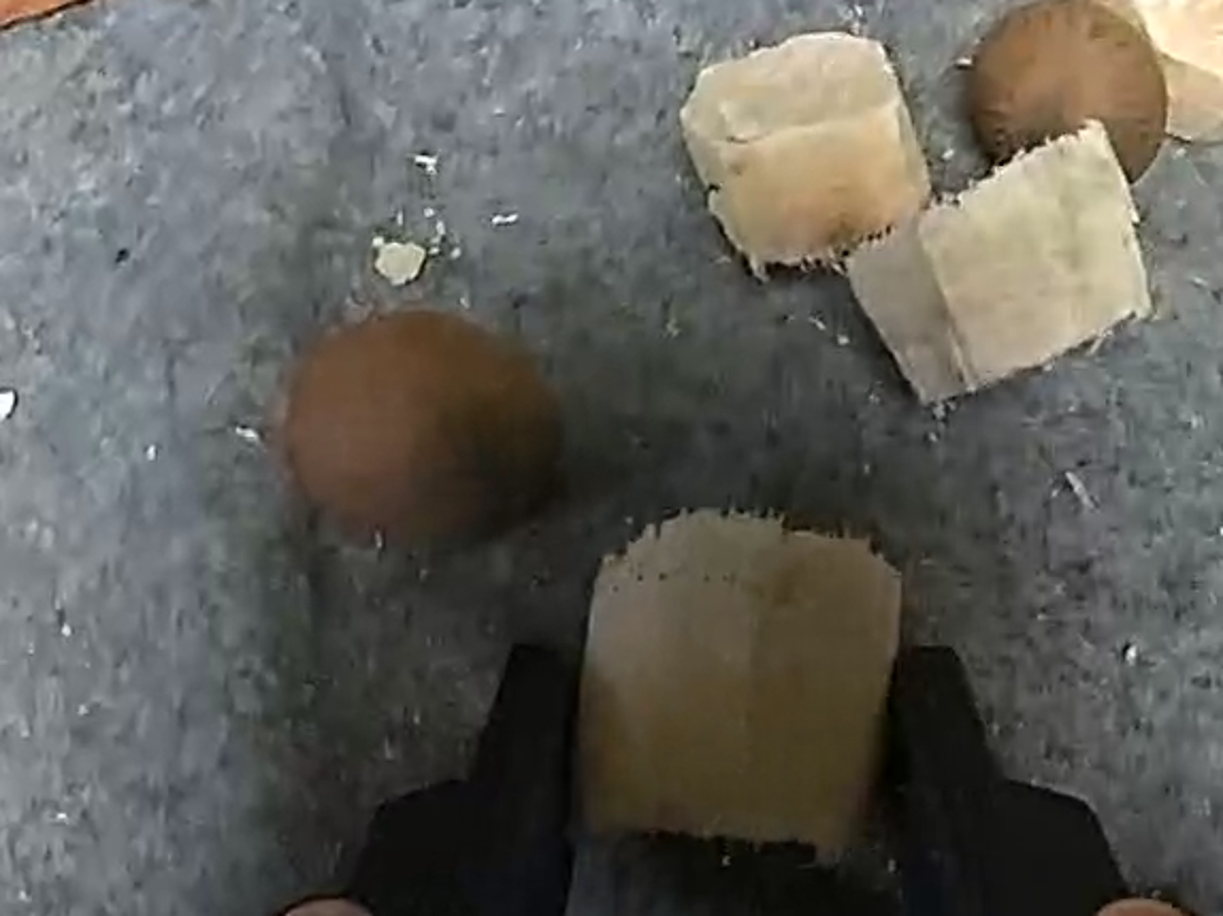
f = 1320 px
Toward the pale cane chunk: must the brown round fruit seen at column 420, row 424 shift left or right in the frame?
right
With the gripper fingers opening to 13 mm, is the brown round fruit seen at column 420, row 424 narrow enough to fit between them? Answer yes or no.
no
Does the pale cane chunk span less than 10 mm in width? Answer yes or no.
no
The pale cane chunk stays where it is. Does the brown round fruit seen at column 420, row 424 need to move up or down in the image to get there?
down
